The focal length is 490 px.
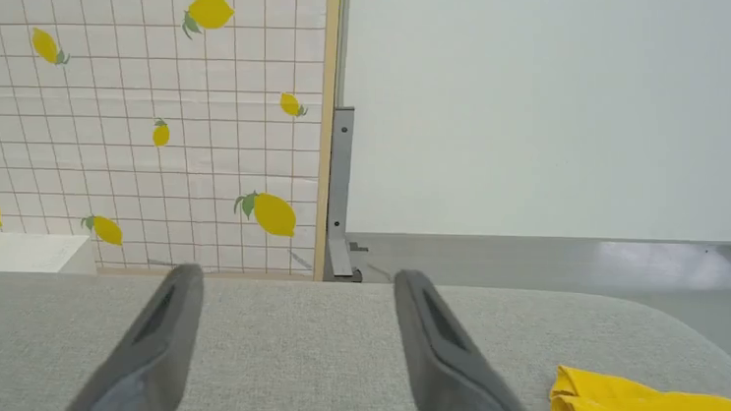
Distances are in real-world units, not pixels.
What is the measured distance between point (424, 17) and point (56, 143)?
730 mm

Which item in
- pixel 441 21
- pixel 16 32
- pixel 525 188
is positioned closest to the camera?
pixel 16 32

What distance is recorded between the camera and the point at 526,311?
0.439 metres

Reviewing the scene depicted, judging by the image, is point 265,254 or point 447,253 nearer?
point 265,254

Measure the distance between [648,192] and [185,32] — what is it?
1.032m

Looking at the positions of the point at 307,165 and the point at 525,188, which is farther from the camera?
the point at 525,188

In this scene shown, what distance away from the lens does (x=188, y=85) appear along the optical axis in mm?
806

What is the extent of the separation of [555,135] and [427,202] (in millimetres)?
292

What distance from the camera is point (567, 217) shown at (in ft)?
3.920

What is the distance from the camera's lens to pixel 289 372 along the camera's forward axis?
0.318 meters

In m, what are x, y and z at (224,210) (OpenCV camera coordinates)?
(-0.267, 0.010, 0.904)

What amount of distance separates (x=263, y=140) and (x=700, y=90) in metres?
0.893

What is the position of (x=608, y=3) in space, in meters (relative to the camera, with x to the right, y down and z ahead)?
(0.449, -0.377, 1.015)

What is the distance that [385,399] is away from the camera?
0.307m

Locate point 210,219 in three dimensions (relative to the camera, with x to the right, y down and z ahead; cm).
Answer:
(-29.7, 2.8, 90.8)

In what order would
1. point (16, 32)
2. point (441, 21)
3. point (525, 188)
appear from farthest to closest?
point (525, 188) → point (441, 21) → point (16, 32)

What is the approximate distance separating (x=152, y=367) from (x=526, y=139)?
110.7 centimetres

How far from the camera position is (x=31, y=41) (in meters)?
0.744

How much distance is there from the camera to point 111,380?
0.235 ft

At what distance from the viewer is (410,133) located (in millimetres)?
1071

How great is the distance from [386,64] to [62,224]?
2.362 feet

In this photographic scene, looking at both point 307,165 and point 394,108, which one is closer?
point 307,165

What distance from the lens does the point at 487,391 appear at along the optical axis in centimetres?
7.9
